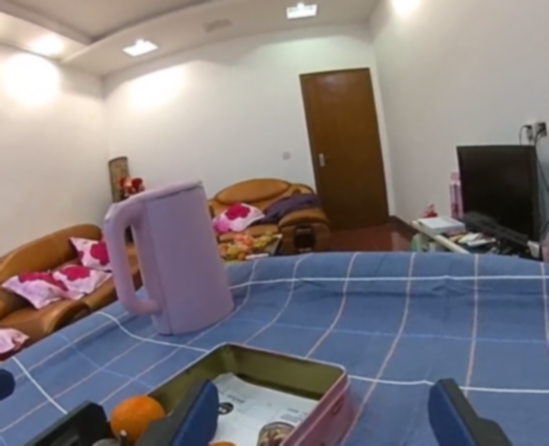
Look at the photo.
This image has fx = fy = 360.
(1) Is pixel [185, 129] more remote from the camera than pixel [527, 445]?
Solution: yes
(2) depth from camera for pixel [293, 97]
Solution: 4.33 m
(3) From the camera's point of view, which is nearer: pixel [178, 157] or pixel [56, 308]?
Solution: pixel [56, 308]
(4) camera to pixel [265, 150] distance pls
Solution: 4.41 m
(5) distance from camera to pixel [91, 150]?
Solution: 4.07 m
